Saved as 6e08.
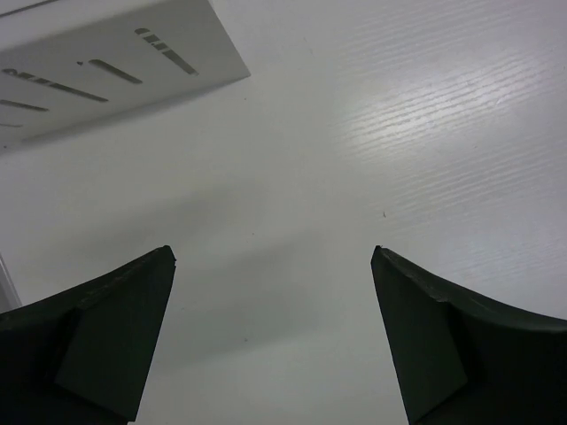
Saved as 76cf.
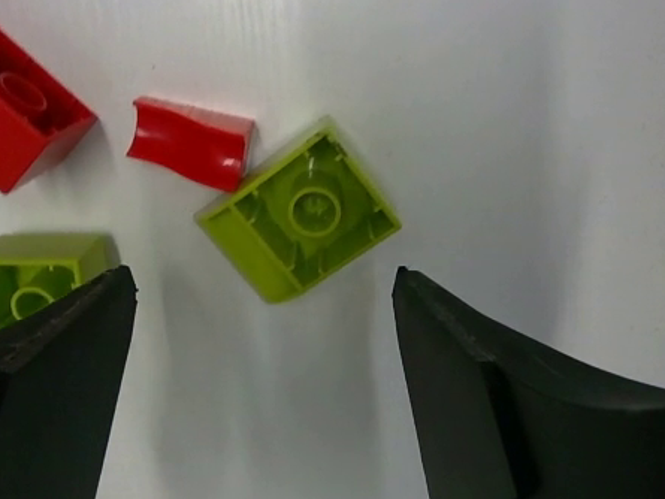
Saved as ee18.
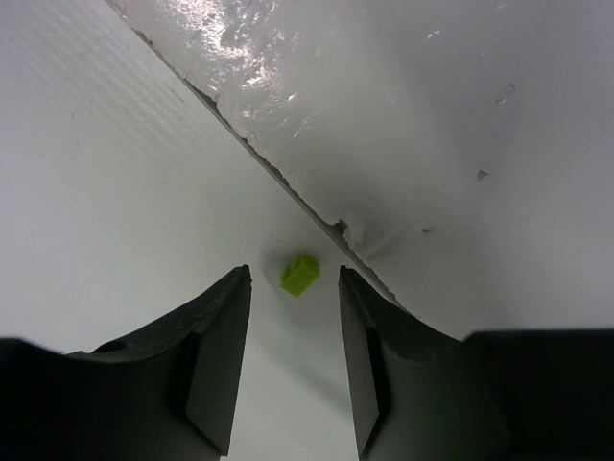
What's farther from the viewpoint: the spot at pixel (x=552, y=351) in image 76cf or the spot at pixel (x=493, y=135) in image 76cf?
the spot at pixel (x=493, y=135) in image 76cf

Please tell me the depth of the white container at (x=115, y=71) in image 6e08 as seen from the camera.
179 mm

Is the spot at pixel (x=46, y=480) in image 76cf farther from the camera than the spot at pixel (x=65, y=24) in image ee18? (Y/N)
N

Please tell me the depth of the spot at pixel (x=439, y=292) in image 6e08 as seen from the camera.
93 mm

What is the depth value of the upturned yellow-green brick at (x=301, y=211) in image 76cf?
150 mm

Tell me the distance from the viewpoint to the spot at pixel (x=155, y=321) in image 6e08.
131 mm

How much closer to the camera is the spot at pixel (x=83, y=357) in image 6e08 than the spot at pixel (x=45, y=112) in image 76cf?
58 mm

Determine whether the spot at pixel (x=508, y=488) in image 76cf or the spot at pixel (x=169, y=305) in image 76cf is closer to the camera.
the spot at pixel (x=508, y=488) in image 76cf

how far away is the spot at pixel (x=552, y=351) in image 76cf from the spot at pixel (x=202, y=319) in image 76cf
114 mm

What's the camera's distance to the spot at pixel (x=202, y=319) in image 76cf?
182 mm

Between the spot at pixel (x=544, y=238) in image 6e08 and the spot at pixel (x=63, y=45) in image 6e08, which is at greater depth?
the spot at pixel (x=544, y=238) in image 6e08

